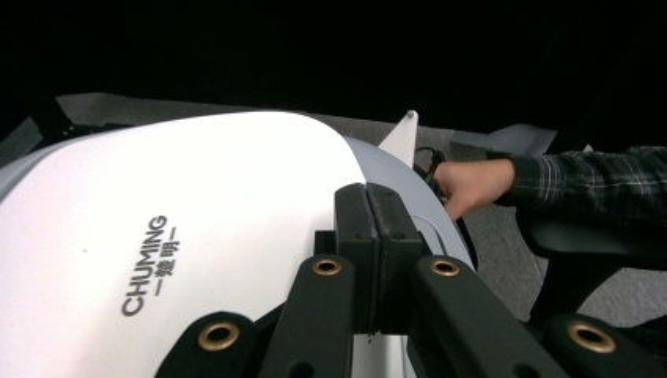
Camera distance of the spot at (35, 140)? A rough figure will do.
Approximately 1.5 m

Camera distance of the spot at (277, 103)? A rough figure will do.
Approximately 1.4 m

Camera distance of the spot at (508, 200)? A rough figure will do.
Approximately 0.4 m

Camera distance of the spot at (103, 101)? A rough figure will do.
Approximately 1.7 m

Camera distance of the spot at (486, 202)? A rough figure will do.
Approximately 0.4 m

